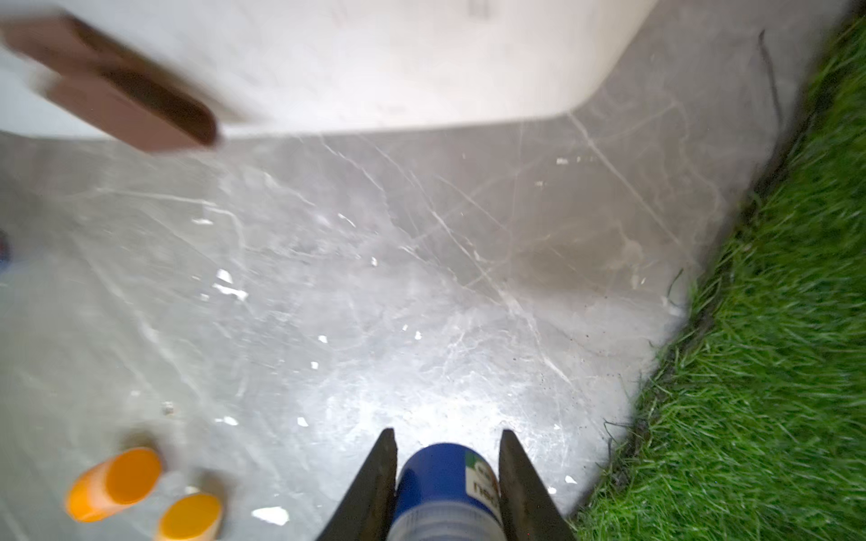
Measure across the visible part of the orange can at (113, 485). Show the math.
Physical size ≈ 3.1 cm
Opposite edges: (102, 462), (124, 508)
Size in the image = √((124 - 102)² + (508 - 462)²) = 51 px
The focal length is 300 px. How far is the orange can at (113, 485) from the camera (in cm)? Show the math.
Distance from the camera = focal length × physical size / size in the image = 300 × 3.1 / 51 = 18.2 cm
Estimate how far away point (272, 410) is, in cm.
20.5
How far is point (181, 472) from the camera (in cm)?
21.3
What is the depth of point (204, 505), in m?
0.203
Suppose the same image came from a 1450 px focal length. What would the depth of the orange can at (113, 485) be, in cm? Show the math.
Distance from the camera = focal length × physical size / size in the image = 1450 × 3.1 / 51 = 88.1 cm
